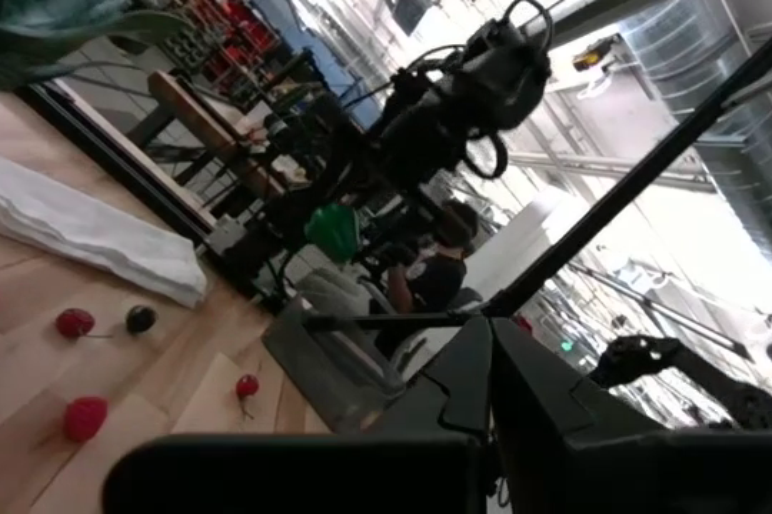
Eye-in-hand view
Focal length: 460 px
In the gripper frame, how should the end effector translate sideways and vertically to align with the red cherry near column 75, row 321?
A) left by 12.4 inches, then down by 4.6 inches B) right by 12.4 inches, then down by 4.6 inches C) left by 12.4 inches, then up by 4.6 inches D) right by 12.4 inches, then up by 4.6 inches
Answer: A) left by 12.4 inches, then down by 4.6 inches
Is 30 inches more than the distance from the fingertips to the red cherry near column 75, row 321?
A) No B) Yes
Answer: B) Yes
